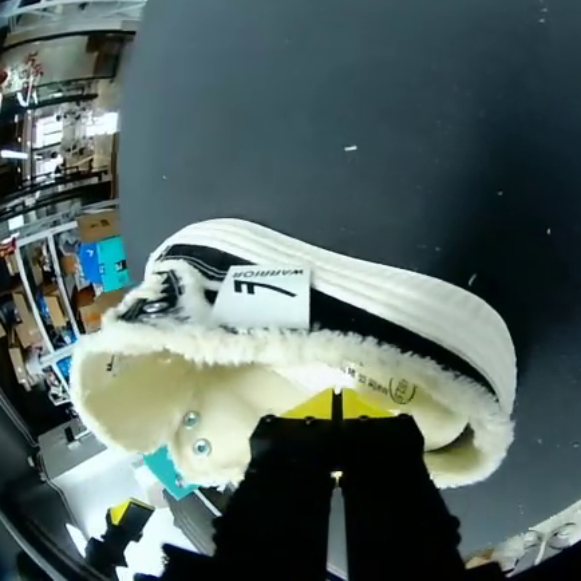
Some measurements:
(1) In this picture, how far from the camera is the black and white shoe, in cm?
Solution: The black and white shoe appears at a camera distance of 7.1 cm.
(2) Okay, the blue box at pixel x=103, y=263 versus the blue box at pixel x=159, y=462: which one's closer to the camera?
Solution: From the camera's viewpoint, the closer of the blue box at pixel x=103, y=263 and the blue box at pixel x=159, y=462 is the blue box at pixel x=159, y=462.
